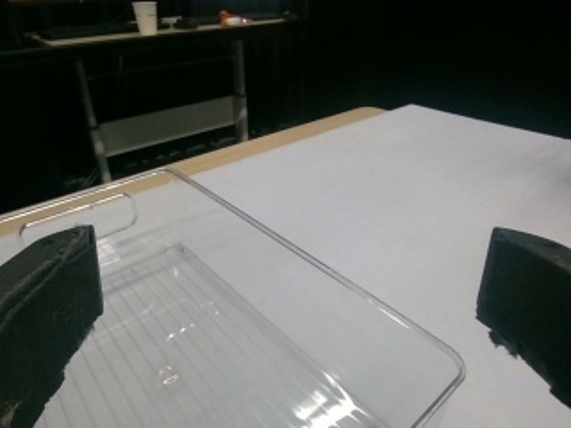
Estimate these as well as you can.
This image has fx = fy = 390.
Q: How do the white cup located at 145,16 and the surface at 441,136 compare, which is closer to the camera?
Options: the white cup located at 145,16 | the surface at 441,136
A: the surface at 441,136
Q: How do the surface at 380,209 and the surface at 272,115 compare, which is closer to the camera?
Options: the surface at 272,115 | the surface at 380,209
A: the surface at 380,209
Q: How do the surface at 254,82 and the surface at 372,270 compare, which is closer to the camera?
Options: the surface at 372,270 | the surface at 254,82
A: the surface at 372,270
